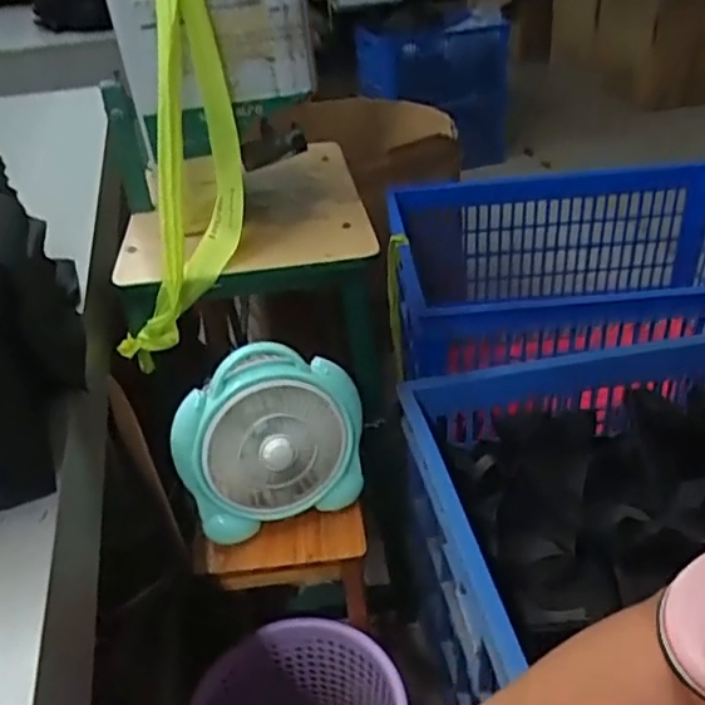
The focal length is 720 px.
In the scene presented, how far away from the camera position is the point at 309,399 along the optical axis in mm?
882

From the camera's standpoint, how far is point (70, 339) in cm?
78.0

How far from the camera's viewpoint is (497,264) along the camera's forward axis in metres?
1.79

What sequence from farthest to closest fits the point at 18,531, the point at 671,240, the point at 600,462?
the point at 671,240, the point at 600,462, the point at 18,531

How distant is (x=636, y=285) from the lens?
6.142 ft

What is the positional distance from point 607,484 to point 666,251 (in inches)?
41.51

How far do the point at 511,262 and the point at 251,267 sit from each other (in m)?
1.07

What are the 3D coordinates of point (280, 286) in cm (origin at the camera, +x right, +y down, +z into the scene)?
(-9.2, -8.4, 91.1)

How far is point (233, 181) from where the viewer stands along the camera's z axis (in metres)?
0.90

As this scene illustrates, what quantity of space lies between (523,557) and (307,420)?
1.120 ft

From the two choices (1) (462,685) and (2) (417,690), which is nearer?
(1) (462,685)

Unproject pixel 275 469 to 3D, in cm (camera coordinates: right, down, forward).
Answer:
(-9.5, 14.4, 87.9)

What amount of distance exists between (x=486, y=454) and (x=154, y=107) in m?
0.64

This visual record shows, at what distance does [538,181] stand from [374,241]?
86.8 centimetres

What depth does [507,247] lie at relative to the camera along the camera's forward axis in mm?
1830

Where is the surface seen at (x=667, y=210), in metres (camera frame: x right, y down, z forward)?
(0.790, -0.356, 1.795)

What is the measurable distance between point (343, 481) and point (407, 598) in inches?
17.05

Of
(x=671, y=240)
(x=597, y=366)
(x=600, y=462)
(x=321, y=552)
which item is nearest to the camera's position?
(x=321, y=552)

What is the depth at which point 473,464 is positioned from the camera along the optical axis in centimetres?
102.2

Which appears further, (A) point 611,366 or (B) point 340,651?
(A) point 611,366

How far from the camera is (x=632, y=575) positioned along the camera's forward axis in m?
0.83

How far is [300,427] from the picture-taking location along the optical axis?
0.89 meters

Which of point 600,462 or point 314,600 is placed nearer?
point 600,462
